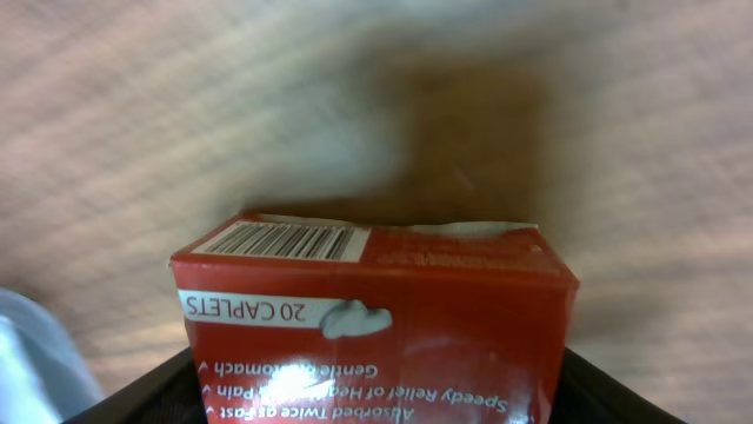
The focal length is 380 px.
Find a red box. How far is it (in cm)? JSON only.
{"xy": [361, 324], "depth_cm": 6.5}
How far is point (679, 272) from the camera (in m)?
0.089
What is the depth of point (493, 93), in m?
0.079
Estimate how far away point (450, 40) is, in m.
0.077
